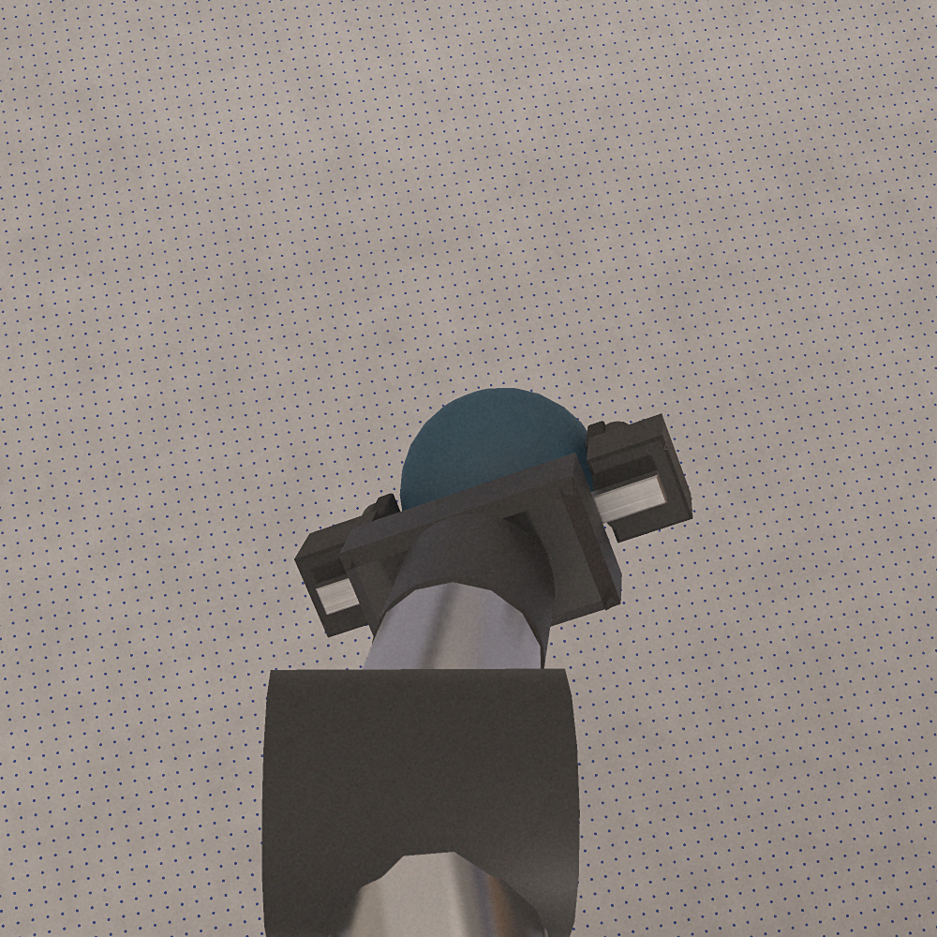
Question: Work out how far the surface at [551, 411] is from the camera's viewpoint. Roughly is fine.
Answer: 515 millimetres or so.

Question: Work out how far the surface at [571, 840] is from the camera's viewpoint. Roughly is fine.
Answer: 307 millimetres or so.

Question: Work out how far the surface at [284, 639] is from the camera's viewpoint. Roughly is fine.
Answer: 1457 millimetres or so.

Question: Work out how far the surface at [509, 568] is from the camera's viewpoint. Roughly is fine.
Answer: 410 millimetres or so.

